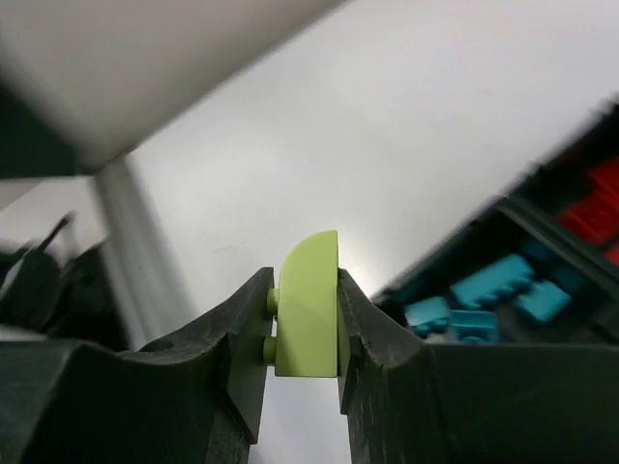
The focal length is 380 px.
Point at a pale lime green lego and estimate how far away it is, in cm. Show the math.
Position in the image: (304, 300)
Edges: (302, 376), (303, 240)
Apparent size = sqrt((303 - 302)**2 + (376 - 240)**2) = 136 px
Actual size ~ 4.4 cm
Distance from the camera = focal length * actual size / apparent size = 380 * 4.4 / 136 = 12.3 cm
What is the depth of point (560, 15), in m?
0.478
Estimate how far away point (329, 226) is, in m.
0.435
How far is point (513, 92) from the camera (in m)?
0.446
